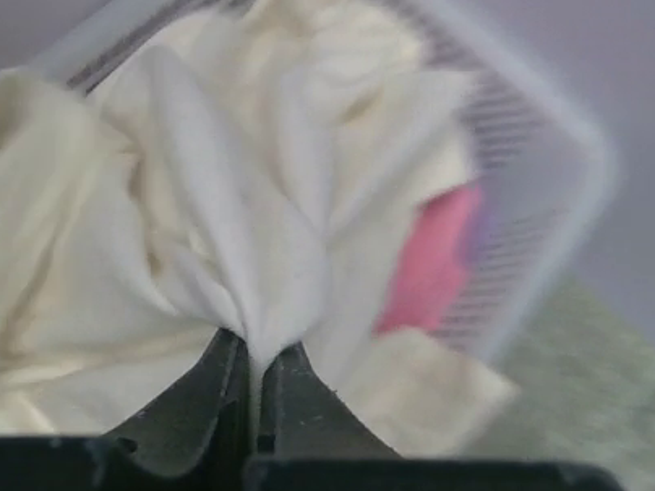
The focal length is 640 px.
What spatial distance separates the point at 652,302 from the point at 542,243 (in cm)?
14.6

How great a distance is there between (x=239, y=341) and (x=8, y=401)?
13.0 centimetres

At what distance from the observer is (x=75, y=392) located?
0.635 ft

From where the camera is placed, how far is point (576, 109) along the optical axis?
0.375 metres

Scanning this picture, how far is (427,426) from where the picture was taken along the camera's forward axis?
284 millimetres

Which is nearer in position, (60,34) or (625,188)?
(60,34)

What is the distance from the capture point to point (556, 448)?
417 mm

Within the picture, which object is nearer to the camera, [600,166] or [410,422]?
[410,422]

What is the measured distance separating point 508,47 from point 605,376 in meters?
0.232

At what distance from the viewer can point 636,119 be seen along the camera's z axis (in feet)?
1.174

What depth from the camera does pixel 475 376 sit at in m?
0.284

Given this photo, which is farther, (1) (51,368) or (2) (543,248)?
(2) (543,248)

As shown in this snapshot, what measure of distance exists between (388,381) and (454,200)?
0.366ft

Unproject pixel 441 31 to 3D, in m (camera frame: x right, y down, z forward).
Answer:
(0.067, -0.127, 0.382)

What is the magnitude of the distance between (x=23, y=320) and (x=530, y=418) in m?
0.325

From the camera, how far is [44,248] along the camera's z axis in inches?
8.71

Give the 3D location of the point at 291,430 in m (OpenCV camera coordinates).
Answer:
(-0.005, 0.024, 0.082)

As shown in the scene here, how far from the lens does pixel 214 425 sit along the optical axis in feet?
0.272

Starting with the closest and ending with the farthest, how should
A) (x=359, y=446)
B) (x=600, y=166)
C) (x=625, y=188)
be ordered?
(x=359, y=446) < (x=600, y=166) < (x=625, y=188)

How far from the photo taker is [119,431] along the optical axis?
8.0 centimetres

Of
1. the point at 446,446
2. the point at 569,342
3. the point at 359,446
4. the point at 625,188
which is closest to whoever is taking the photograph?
the point at 359,446

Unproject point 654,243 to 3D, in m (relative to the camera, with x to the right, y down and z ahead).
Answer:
(0.204, -0.001, 0.407)

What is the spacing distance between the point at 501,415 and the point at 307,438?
1.200 ft
